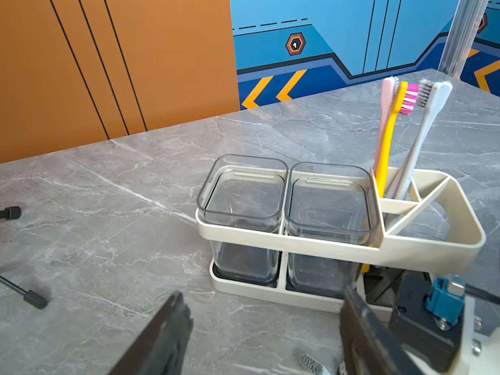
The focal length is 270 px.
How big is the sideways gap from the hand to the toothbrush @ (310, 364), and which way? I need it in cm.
right: 3.9

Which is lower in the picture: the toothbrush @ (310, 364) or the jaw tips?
the toothbrush @ (310, 364)

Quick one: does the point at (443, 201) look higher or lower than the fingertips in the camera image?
higher

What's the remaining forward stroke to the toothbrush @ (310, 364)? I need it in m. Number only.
0.071

